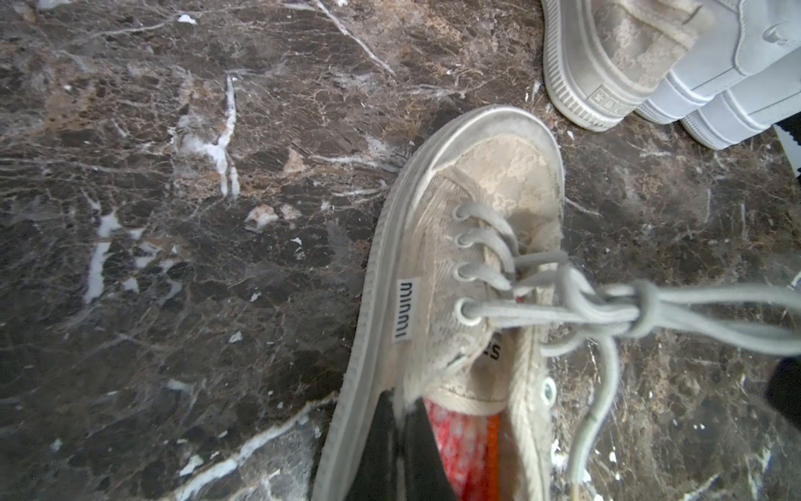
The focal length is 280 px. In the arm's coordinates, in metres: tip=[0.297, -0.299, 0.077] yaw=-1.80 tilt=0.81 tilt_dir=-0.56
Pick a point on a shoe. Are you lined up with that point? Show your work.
Shoe: at (702, 77)
Where the gripper would land, going straight down: (357, 375)
Offset right in the image ≈ 0.270 m
Offset up in the image ≈ 0.208 m
Image right, in the arm's axes = (cos(yaw), sin(yaw)) = (cos(-1.80), sin(-1.80)) = (-0.227, -0.974)
Image up, in the arm's axes = (-sin(yaw), cos(yaw)) = (0.974, -0.227)
Move = offset right × image right + offset up × image up = 0.270 × (-0.227, -0.974) + 0.208 × (0.974, -0.227) = (0.141, -0.310) m
Target = tip + move = (0.297, -0.299) + (0.141, -0.310) = (0.438, -0.609) m
Distance to move = √(0.141² + (-0.310)²) = 0.341 m
Lined up (within 0.02 m)? 0.341 ≥ 0.02, so no
